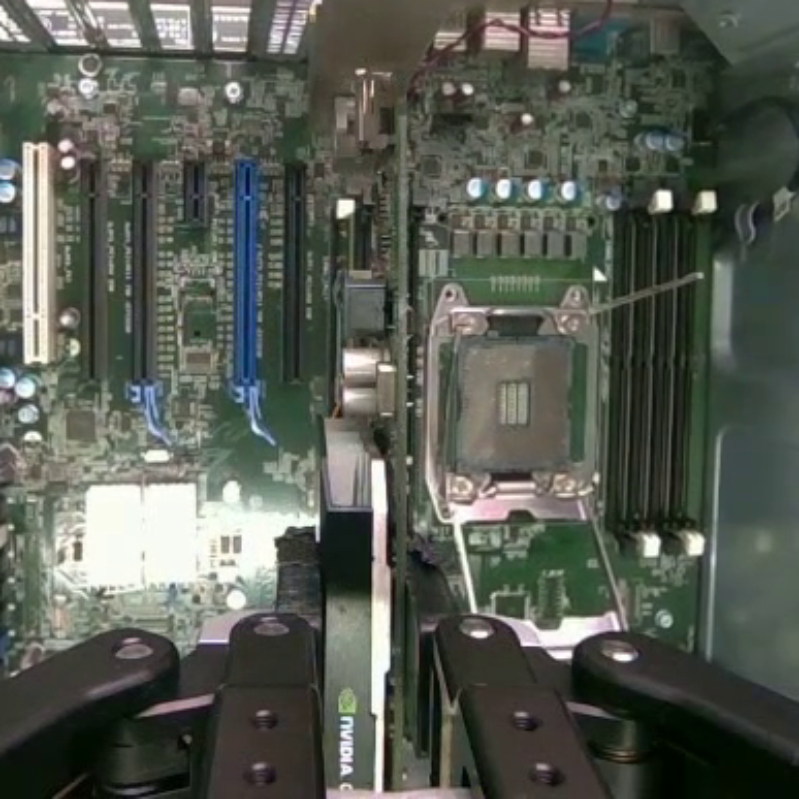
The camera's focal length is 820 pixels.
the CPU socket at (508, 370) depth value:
351 mm.
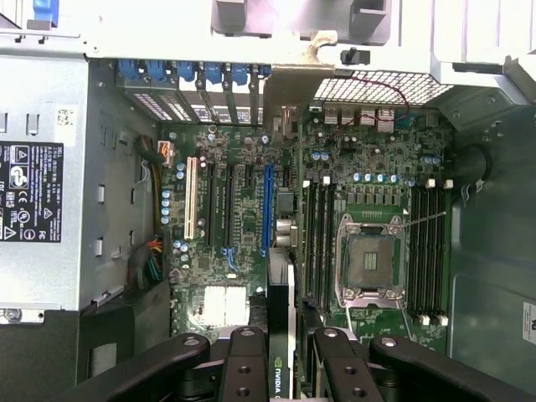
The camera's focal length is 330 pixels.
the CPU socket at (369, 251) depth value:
363 mm.
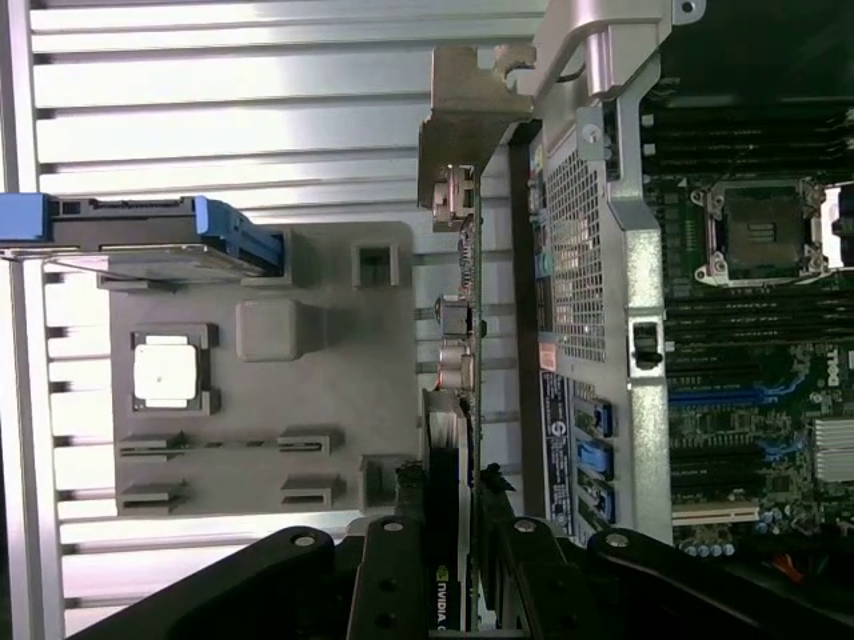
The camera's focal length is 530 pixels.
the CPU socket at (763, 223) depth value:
373 mm.
